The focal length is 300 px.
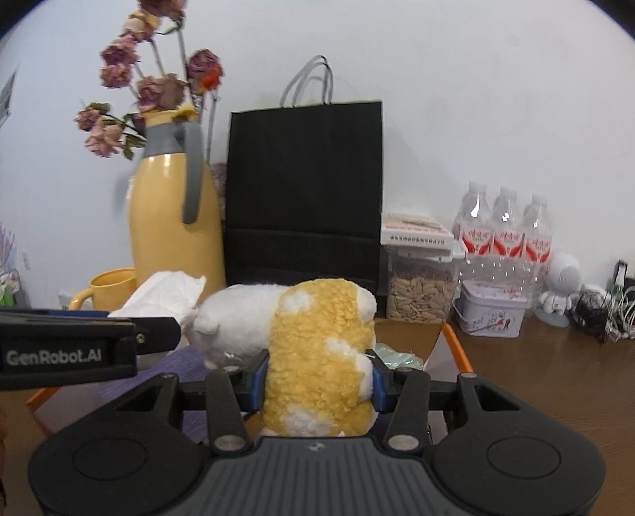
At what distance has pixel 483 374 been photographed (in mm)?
313

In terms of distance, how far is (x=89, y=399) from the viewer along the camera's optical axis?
0.188 m

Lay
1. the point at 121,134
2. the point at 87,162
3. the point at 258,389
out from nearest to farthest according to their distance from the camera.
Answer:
1. the point at 258,389
2. the point at 121,134
3. the point at 87,162

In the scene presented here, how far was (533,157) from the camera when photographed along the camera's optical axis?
40.2cm

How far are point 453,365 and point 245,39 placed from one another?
2.241ft

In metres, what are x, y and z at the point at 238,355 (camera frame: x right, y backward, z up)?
(-0.044, -0.155, -0.038)

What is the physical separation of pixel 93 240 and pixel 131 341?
0.916 meters

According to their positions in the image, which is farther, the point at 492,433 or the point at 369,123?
the point at 369,123

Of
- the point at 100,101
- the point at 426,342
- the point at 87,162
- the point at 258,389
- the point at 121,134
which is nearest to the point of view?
the point at 258,389

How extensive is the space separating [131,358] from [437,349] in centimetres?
27.4

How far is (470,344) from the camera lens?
38.0 centimetres

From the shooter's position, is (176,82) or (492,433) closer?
(492,433)

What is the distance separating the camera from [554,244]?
0.441 m

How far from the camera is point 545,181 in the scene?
41.0 cm

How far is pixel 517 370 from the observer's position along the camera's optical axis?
1.027ft

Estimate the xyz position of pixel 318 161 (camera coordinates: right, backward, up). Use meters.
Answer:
(0.001, -0.407, 0.183)

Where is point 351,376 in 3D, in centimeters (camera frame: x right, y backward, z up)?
(1.3, -11.1, -3.5)

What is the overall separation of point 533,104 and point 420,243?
39.9 cm

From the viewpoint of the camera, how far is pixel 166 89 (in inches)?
12.87

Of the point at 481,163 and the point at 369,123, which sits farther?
the point at 481,163

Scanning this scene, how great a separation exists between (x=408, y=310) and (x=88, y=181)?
3.120 feet

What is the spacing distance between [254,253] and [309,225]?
106 millimetres

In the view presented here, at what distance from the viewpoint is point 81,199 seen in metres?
0.694
